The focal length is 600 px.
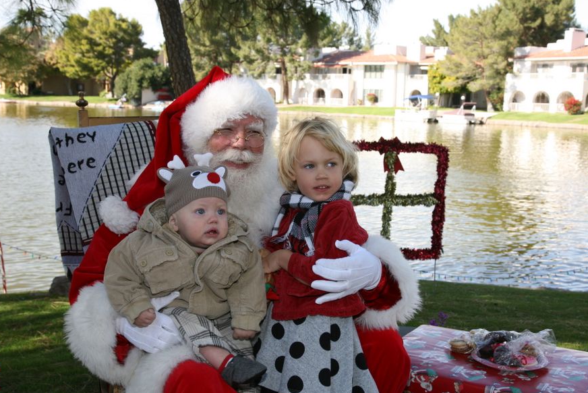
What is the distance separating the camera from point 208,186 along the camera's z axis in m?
2.44

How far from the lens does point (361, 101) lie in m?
51.4

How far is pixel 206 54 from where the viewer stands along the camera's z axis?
4410cm

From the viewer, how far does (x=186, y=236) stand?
96.9 inches

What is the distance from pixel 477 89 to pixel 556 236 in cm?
3391

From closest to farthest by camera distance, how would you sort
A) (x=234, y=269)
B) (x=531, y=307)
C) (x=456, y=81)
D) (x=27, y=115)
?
(x=234, y=269), (x=531, y=307), (x=27, y=115), (x=456, y=81)

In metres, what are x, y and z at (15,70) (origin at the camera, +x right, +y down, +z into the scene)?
(-2.97, -1.34, 6.49)

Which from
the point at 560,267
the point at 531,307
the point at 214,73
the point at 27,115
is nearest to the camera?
the point at 214,73

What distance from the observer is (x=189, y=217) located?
95.4 inches

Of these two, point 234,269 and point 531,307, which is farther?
point 531,307

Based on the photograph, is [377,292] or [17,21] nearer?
[377,292]

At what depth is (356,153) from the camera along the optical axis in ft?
9.49

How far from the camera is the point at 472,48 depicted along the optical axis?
4221cm

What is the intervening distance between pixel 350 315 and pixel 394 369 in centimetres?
31

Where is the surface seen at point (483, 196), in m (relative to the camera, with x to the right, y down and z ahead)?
(4.46, -0.01, 14.13)

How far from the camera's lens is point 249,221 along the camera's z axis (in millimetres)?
2967

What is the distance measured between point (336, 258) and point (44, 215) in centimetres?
1015

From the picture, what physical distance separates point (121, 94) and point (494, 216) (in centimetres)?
4282

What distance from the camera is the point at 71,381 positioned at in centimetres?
380

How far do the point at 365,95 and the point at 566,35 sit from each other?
53.4ft

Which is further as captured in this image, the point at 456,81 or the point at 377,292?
the point at 456,81

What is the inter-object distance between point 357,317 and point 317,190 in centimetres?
58

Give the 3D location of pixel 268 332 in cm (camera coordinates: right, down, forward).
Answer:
(-11, 57, 253)
